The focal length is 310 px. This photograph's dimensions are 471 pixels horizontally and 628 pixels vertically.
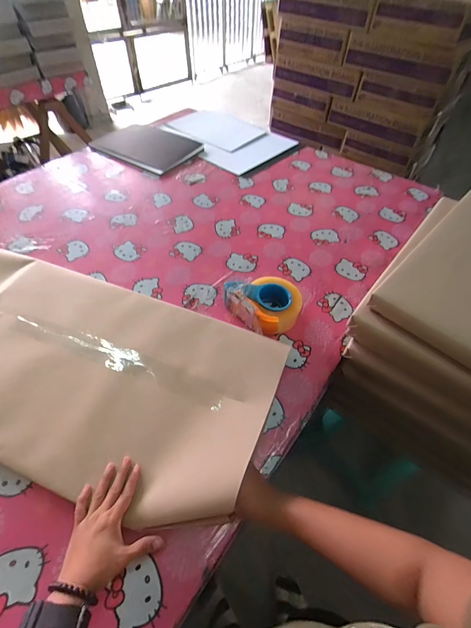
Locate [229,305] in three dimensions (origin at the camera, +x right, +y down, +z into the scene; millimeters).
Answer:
(-14, -19, 704)

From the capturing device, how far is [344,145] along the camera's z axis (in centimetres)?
180.3

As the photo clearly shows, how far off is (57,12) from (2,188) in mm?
1230

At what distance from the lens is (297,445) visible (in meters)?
1.235

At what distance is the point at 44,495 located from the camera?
1.577 ft

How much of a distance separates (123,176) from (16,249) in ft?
1.440

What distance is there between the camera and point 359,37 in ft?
4.764

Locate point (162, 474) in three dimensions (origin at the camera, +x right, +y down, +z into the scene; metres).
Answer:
(-0.112, 0.247, 0.470)

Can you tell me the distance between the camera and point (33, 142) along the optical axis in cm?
219.2

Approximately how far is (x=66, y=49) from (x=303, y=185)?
162.8 cm

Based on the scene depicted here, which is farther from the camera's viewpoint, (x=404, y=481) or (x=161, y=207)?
(x=404, y=481)

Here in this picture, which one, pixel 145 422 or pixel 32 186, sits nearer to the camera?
pixel 145 422

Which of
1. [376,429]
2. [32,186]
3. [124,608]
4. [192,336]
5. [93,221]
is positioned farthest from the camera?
[32,186]

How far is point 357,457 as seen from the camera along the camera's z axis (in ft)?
4.026

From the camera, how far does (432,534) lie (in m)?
1.203

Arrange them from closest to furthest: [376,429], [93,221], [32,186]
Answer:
[376,429] < [93,221] < [32,186]

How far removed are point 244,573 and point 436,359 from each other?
1052 millimetres

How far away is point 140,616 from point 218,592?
0.804m

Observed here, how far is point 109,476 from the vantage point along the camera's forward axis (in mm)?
462

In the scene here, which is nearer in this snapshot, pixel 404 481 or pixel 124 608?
pixel 124 608

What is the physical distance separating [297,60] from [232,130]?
78.2 centimetres

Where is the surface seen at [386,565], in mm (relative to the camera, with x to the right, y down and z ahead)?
(176, 293, 357)
